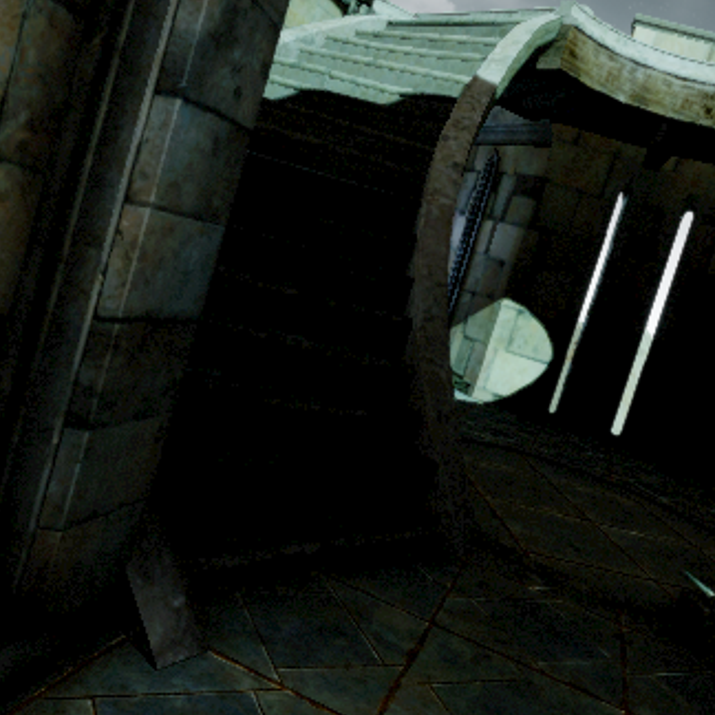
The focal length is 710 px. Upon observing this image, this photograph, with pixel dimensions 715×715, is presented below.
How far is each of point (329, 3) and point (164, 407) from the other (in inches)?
269

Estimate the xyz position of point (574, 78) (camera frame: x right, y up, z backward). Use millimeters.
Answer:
(2170, 2784, -6742)

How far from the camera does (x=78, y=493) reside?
2.34 meters

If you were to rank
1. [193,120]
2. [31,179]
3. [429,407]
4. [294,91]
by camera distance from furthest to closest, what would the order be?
1. [294,91]
2. [429,407]
3. [193,120]
4. [31,179]

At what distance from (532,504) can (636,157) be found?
6.06m

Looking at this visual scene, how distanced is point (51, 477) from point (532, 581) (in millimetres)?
3038

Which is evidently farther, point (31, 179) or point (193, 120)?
point (193, 120)

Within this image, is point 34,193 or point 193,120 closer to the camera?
point 34,193

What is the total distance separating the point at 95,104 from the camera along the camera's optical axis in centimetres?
208

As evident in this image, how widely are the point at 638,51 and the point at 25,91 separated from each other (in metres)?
6.83

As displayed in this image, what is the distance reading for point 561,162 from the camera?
982cm

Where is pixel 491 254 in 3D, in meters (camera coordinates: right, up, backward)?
(2.06, 1.59, -10.57)

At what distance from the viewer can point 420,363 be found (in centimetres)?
482

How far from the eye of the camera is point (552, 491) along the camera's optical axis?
655 cm

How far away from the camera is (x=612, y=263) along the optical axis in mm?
9848

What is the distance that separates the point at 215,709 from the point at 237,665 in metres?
0.27

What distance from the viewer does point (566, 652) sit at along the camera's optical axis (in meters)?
3.58

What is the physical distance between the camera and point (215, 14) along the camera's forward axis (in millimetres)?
2130

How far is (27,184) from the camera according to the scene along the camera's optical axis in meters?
1.98

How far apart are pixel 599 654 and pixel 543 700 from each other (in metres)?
0.71

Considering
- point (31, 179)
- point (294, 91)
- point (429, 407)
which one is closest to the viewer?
point (31, 179)

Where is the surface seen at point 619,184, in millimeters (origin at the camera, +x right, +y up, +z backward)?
(3741, 2486, -9727)

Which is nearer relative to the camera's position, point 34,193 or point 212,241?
point 34,193
